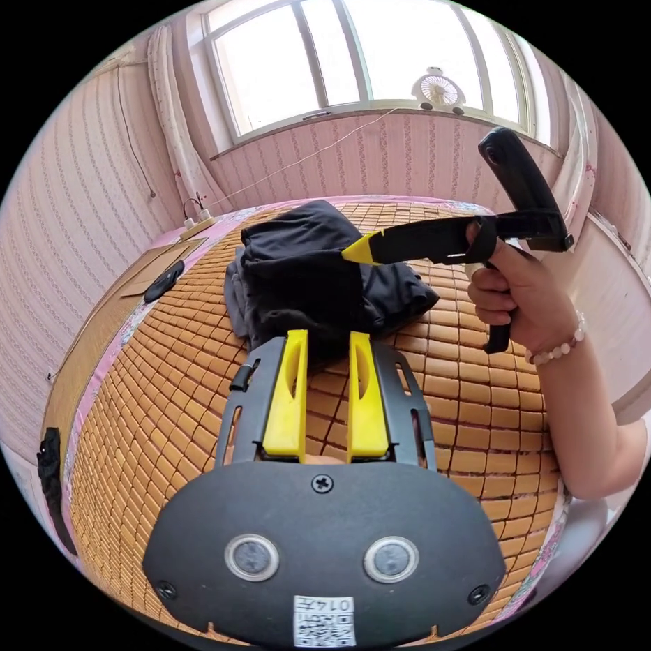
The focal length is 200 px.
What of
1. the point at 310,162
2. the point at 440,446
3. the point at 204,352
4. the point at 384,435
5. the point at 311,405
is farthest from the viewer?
the point at 310,162

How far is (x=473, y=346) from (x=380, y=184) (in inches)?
41.71

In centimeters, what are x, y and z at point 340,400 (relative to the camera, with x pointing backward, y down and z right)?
(-19.1, 7.6, 1.5)

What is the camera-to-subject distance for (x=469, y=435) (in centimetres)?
14.1

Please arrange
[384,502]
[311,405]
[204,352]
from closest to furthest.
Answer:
[384,502] → [311,405] → [204,352]

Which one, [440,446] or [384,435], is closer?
[384,435]

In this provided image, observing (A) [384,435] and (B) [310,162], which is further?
(B) [310,162]

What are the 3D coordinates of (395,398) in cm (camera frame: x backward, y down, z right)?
(-7.6, 3.0, 2.9)

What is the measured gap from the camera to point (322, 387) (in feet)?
0.67

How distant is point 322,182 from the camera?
983 mm

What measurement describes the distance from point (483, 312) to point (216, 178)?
172.4cm

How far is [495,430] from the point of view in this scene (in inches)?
5.31

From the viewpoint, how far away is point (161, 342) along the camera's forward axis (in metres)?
0.31

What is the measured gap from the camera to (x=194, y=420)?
0.20 metres

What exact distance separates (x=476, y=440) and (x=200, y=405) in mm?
319

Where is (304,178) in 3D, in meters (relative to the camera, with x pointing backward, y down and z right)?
(-0.991, -0.880, -0.130)

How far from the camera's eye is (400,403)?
74mm

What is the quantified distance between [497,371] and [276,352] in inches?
9.28

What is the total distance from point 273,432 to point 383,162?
3.916 feet

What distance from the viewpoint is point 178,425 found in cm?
19.9

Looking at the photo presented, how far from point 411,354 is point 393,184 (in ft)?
3.48

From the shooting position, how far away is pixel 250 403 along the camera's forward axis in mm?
73

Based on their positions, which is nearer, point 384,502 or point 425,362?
point 384,502
